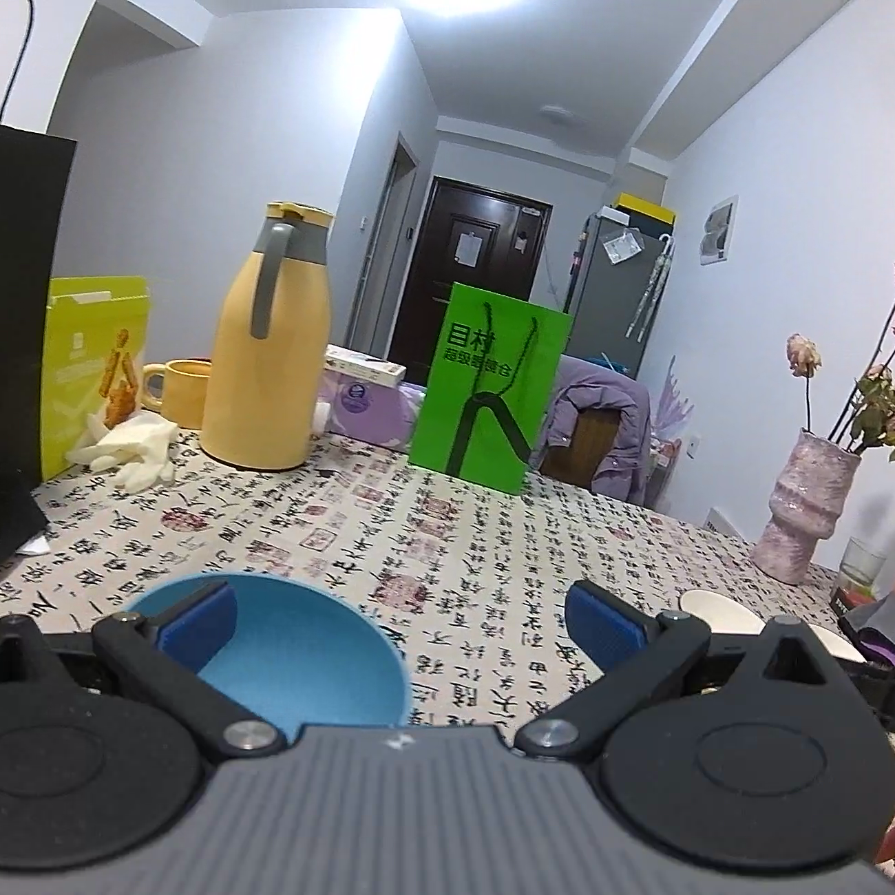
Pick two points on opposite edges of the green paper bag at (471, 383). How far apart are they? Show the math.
True size ≈ 17.7 cm
Opposite edges: (430, 372), (547, 406)
Size in the image = √((547 − 430)² + (406 − 372)²) = 122 px
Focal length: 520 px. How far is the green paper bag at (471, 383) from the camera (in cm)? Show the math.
Distance from the camera = focal length × true size ÷ size in the image = 520 × 17.7 ÷ 122 = 75.4 cm
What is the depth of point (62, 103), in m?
2.761
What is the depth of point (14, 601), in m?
0.284
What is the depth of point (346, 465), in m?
0.696
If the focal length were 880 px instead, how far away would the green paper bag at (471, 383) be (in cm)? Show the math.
Distance from the camera = focal length × true size ÷ size in the image = 880 × 17.7 ÷ 122 = 127.7 cm
